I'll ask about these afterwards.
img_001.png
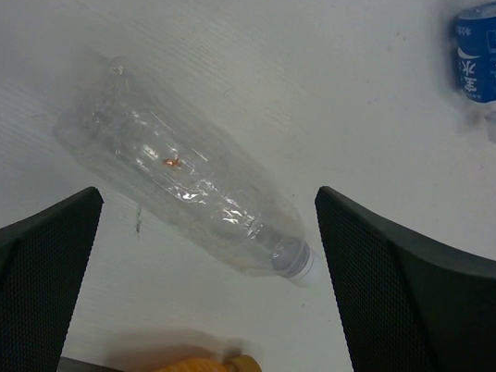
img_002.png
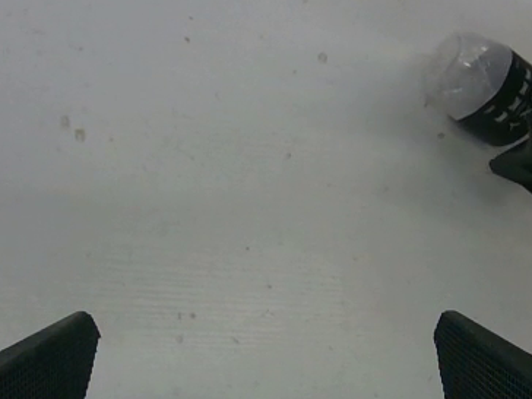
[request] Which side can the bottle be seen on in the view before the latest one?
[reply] left
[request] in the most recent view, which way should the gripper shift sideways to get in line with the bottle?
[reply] right
